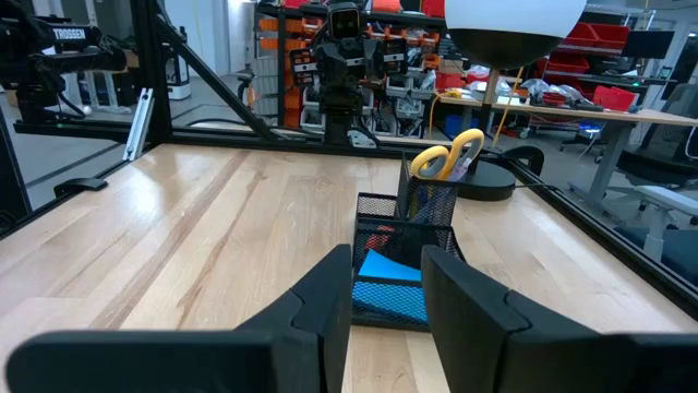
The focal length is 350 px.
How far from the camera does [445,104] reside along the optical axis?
2.602m

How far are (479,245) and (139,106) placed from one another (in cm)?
64.4

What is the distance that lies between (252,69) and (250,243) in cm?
272.8

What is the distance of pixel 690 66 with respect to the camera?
4.235 m

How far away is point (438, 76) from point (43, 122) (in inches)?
92.20

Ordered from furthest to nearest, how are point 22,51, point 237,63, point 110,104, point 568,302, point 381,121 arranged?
point 237,63 > point 110,104 > point 381,121 > point 22,51 > point 568,302

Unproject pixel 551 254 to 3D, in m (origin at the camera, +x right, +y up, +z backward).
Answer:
(0.255, -0.071, -0.443)

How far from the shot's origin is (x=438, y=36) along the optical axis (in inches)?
88.20

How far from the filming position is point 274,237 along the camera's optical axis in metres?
0.429

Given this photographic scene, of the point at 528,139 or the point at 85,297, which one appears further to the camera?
the point at 528,139

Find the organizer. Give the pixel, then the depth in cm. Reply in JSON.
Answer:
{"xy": [431, 207], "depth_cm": 36.8}

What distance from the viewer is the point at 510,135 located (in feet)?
14.876

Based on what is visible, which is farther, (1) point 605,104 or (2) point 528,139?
(2) point 528,139

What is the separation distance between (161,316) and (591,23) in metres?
5.875

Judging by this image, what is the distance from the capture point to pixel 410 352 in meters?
0.286

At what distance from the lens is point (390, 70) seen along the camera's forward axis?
1.872 feet

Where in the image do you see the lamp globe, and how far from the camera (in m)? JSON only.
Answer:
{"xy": [513, 16], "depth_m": 0.467}

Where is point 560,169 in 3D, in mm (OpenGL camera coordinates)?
(2212, 305, -3682)

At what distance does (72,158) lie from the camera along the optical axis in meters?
2.756
